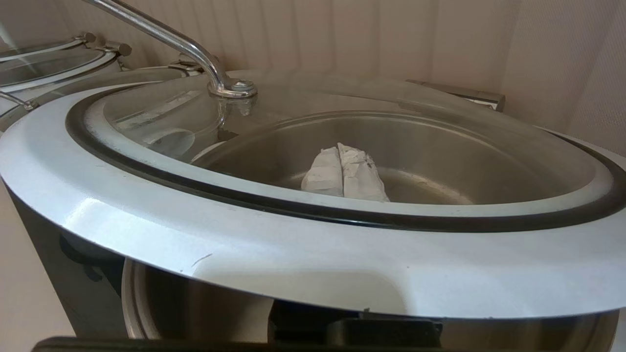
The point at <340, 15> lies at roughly four hundred eighteen millimetres from the camera.
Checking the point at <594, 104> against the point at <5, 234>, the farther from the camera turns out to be the point at <5, 234>.
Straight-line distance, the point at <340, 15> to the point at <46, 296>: four hundred eighty-one millimetres.
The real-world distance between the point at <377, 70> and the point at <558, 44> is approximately one hundred ninety-eight millimetres.
